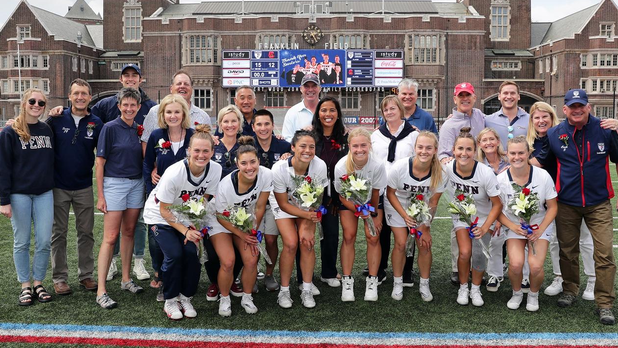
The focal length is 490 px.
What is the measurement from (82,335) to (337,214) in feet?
8.56

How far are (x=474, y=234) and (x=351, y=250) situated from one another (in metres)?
1.19

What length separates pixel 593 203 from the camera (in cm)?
454

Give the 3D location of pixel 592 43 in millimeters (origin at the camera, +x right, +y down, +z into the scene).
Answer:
(22957, -10550, 39478)

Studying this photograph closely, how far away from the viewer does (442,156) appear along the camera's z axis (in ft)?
17.5

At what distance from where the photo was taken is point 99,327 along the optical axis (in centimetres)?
413

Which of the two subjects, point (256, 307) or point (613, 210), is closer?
point (256, 307)

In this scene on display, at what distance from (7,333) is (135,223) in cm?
149

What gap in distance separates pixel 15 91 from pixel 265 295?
46.7 m

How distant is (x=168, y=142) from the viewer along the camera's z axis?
4.74 meters

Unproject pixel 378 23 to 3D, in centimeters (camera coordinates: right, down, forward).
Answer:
(553, -1203, 3900)

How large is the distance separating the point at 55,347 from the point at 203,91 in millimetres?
37756

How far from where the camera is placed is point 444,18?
38.7 metres

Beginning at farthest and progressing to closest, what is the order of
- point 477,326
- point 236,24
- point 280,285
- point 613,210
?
point 236,24
point 613,210
point 280,285
point 477,326

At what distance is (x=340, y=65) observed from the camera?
36929 millimetres

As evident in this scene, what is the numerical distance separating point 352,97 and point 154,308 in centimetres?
3553

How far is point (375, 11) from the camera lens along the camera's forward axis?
45509 millimetres

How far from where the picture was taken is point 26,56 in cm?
4309

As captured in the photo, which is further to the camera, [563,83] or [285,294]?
[563,83]

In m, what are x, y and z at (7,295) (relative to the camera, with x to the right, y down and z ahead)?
(-3.05, 1.23, 4.92)

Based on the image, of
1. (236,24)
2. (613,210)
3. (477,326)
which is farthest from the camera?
(236,24)

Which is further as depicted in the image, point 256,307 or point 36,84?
point 36,84

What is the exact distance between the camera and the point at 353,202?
4.73 metres
